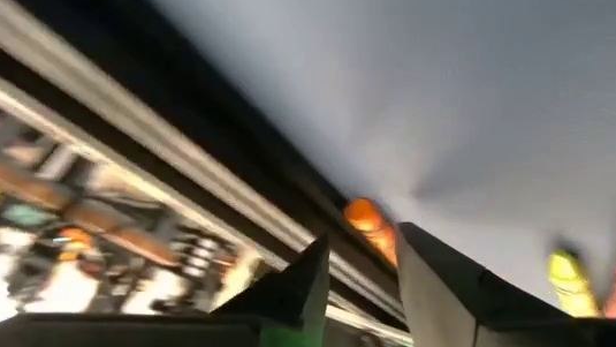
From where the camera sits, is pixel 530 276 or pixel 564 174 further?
pixel 530 276

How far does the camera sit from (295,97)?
90mm

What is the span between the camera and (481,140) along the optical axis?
74 mm

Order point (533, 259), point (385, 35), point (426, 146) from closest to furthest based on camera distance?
point (385, 35) → point (426, 146) → point (533, 259)

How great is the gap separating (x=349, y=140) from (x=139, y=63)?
0.168 feet

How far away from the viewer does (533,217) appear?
9.2 centimetres

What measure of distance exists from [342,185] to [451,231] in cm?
4.1

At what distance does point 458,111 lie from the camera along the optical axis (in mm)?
69

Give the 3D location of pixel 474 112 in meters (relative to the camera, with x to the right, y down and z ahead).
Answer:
(0.031, -0.011, 0.068)

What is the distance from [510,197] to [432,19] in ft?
0.184

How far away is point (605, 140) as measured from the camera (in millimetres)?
60

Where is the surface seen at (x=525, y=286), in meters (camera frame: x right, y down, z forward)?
(0.085, 0.044, 0.140)

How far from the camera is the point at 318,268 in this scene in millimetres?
73

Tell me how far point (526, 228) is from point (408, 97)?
0.058m

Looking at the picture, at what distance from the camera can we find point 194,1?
0.240 feet

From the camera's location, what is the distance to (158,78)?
0.084m

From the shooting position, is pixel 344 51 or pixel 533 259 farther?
pixel 533 259
